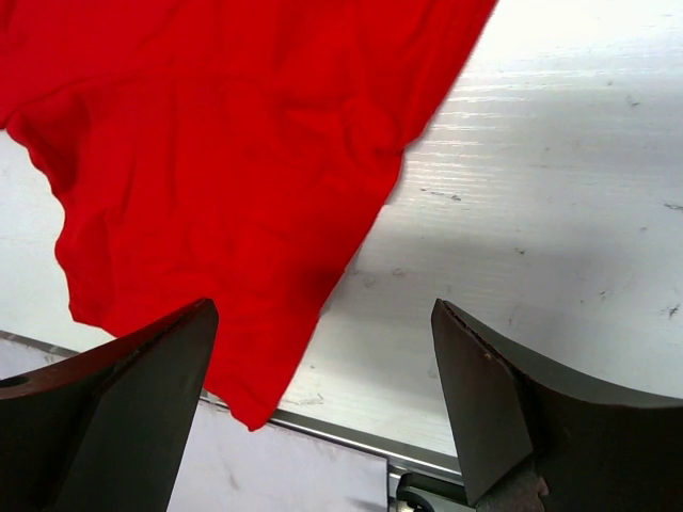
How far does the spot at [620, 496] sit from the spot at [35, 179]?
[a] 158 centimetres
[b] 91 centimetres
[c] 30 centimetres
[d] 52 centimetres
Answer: [c] 30 centimetres
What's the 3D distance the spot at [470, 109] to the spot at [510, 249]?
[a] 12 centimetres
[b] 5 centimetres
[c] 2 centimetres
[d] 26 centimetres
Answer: [b] 5 centimetres
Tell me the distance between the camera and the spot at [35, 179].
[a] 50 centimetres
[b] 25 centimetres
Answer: [b] 25 centimetres
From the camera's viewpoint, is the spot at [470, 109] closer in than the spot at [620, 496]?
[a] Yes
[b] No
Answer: [b] No
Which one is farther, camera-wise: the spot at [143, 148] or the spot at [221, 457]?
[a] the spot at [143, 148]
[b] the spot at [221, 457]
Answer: [b] the spot at [221, 457]
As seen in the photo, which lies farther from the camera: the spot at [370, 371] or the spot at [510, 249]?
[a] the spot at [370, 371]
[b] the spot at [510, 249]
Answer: [a] the spot at [370, 371]
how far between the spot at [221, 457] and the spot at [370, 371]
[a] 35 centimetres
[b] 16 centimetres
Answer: [b] 16 centimetres
